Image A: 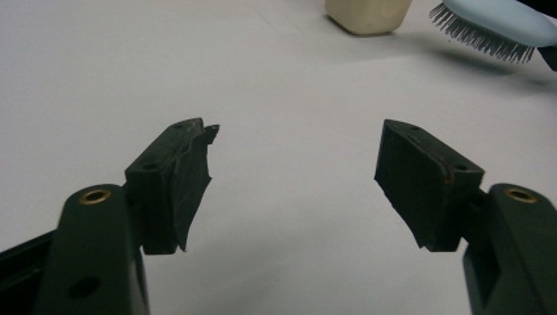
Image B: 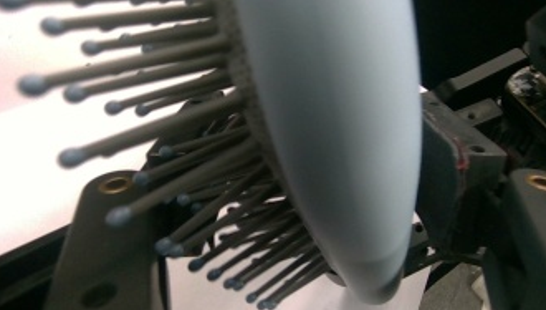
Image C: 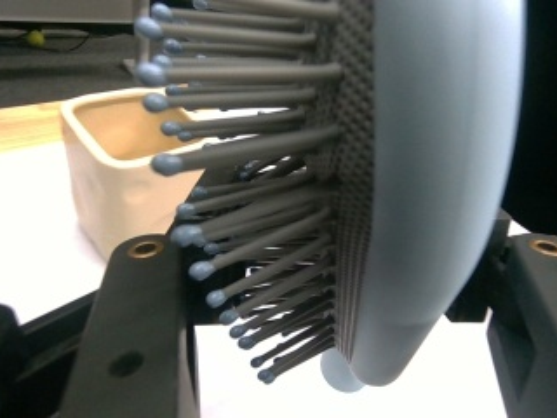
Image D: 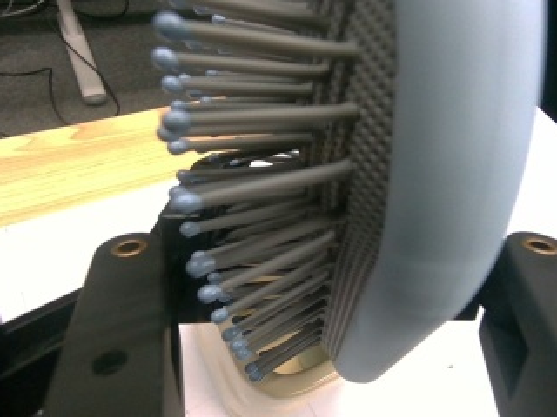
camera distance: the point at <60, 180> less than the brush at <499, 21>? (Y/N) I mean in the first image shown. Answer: Y
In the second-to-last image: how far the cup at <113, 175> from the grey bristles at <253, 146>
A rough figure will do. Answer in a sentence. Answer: That's roughly 8 inches.
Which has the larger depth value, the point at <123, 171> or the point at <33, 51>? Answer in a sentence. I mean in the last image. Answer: The point at <33, 51> lies farther out.
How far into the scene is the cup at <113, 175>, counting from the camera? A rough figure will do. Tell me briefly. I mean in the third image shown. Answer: Roughly 9 inches from the viewpoint.
